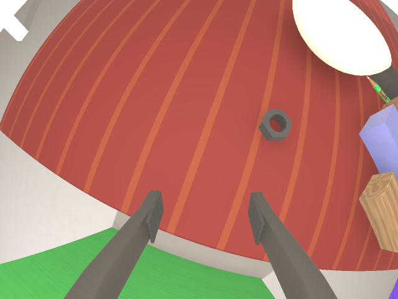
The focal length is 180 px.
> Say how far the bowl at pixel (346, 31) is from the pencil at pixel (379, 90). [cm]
10.3 centimeters
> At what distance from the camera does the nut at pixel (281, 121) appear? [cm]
15.7 centimeters
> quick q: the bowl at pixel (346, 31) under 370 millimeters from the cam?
Yes
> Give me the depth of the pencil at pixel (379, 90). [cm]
16.8 centimeters
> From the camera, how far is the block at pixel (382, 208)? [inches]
4.4 inches
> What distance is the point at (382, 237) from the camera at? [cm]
12.1 centimeters
